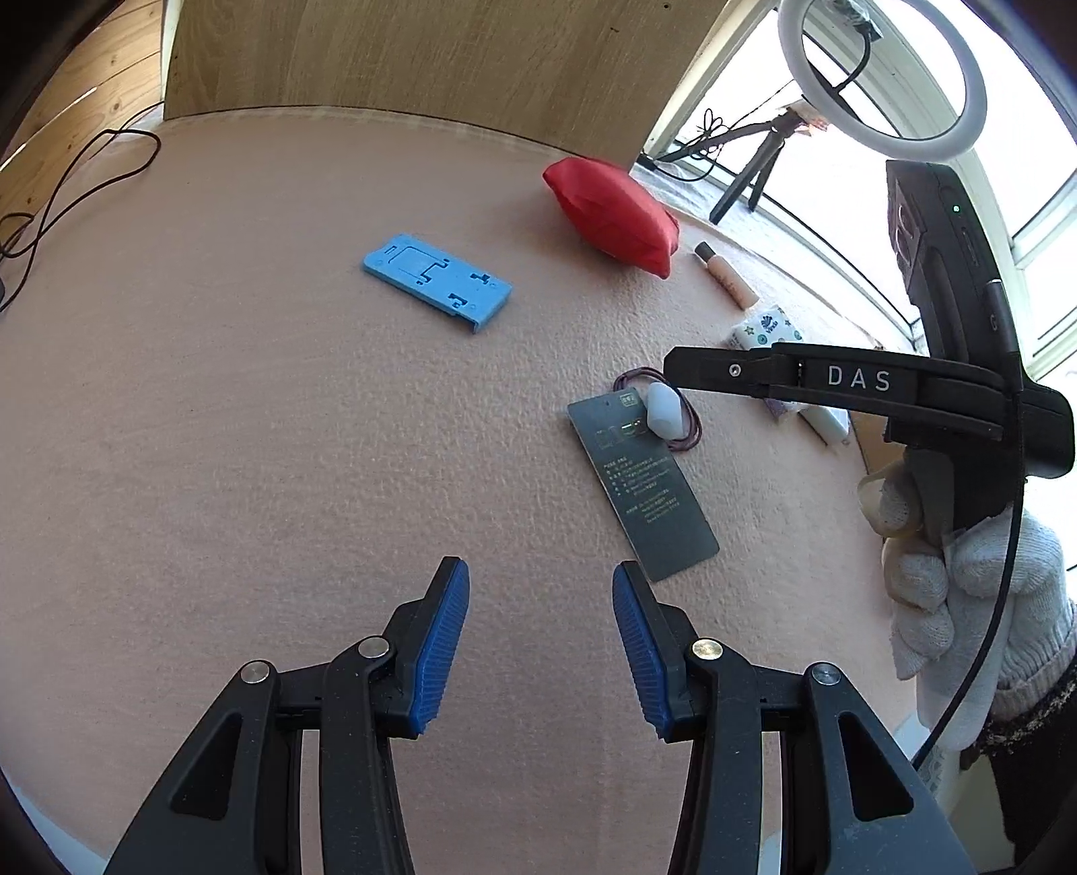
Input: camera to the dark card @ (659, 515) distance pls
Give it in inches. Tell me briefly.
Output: It's 7.5 inches away.
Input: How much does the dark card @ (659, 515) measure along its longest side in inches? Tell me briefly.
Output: Roughly 3.7 inches at its longest.
